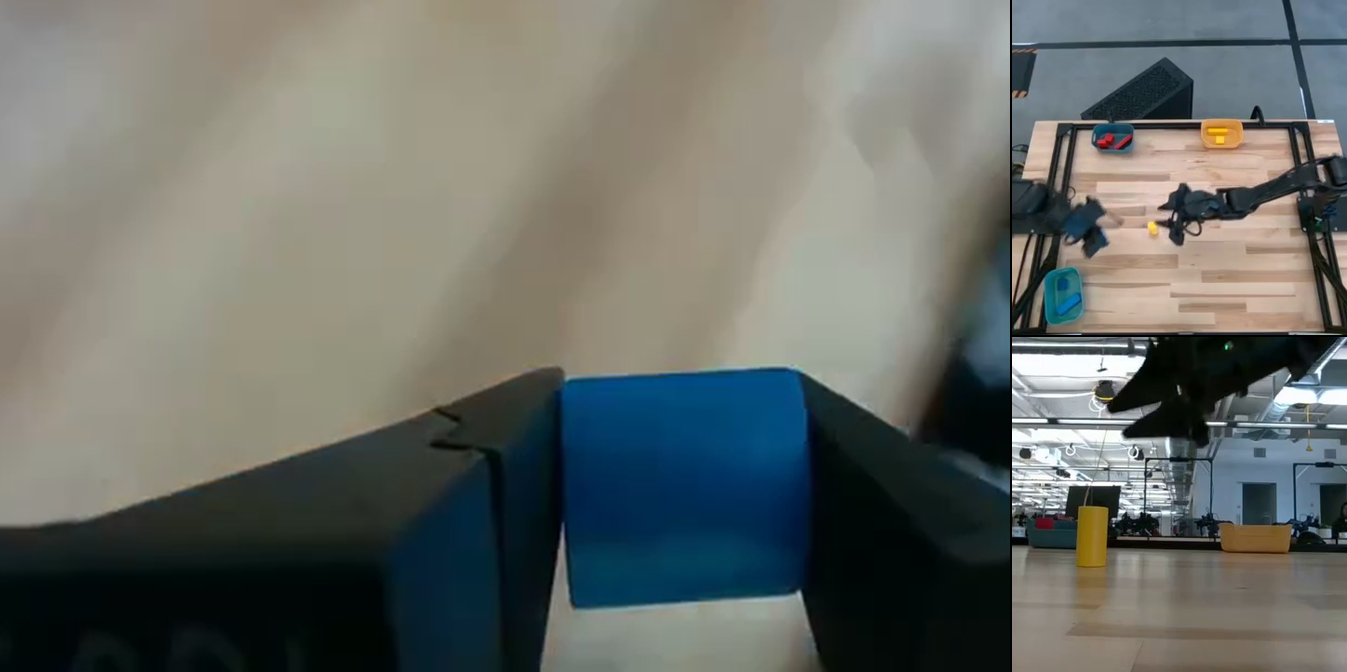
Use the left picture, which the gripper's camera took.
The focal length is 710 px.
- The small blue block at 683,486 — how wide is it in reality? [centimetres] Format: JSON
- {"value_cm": 2.9}
